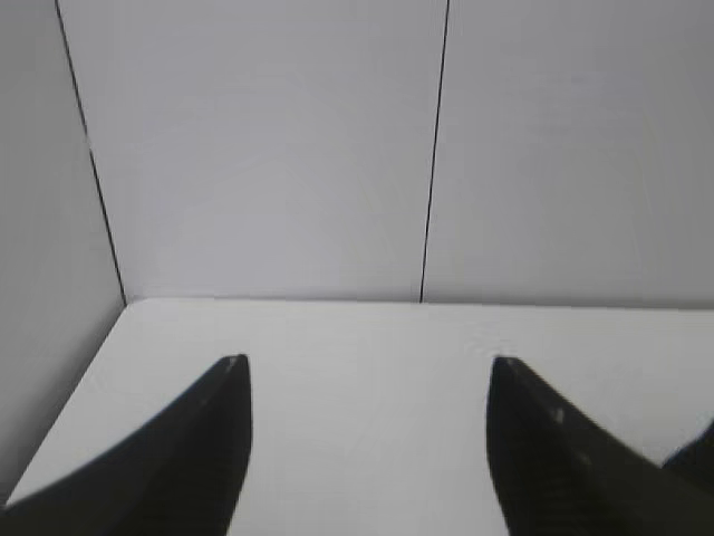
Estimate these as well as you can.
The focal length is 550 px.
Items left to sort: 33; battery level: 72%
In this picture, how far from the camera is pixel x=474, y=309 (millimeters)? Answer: 589
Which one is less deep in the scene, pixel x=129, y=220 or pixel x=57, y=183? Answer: pixel x=57, y=183
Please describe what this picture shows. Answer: The picture shows a bare white surface bordered by plain pale grey panels, with dark, blurry shapes along the lower edge that appear to belong to the gripper.
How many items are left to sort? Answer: There are 33 items left to sort.
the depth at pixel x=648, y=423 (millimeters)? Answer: 461
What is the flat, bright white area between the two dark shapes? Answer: It is an empty white work surface.
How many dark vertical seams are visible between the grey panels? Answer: There are two dark seams between the panels.
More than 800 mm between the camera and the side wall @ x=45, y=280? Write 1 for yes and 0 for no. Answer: 0
